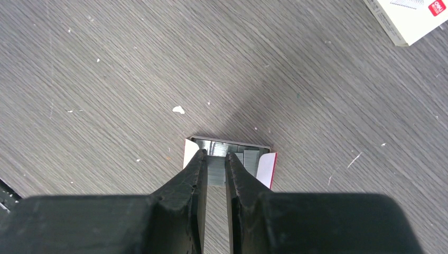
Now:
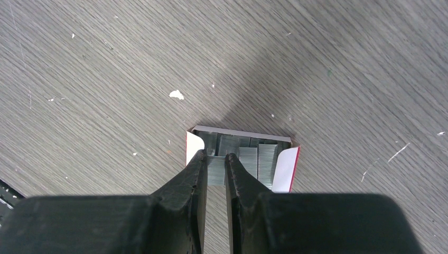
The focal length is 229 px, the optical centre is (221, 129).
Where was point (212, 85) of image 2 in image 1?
[208, 103]
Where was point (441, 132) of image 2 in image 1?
[384, 143]
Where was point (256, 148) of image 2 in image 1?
[242, 154]
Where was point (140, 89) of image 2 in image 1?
[148, 104]
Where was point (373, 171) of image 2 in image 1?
[336, 175]
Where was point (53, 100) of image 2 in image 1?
[71, 112]
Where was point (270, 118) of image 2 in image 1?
[253, 130]
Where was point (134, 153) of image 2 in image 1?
[138, 160]
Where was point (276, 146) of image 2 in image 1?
[258, 152]
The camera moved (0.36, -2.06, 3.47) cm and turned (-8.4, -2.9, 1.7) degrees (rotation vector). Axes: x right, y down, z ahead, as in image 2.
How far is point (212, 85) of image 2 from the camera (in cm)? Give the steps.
In image 1: (208, 103)
Lens distortion: small
Corrected for the turn = (208, 103) rotated by (8.4, 2.9, -1.7) degrees = (218, 68)
Parallax in y = 68 - 85 = -17 px
Pixels from centre = 68 - 129 = -61 px
Depth = (focal length · move down - pixels from centre · move ahead) / parallax = (229 · (-2.06) - (-61) · 3.47) / (-17) = (-471.74 - (-211.67)) / (-17) = -260.07 / (-17) = 15.3 cm
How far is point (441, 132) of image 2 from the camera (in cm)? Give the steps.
In image 1: (384, 143)
Lens distortion: small
Corrected for the turn = (384, 143) rotated by (8.4, 2.9, -1.7) degrees = (403, 104)
Parallax in x = 403 - 441 = -38 px
Pixels from centre = 403 - 221 = 182 px
Depth = (focal length · move right - pixels from centre · move ahead) / parallax = (229 · 0.36 - 182 · 3.47) / (-38) = (82.44 - 631.54) / (-38) = -549.1 / (-38) = 14.5 cm
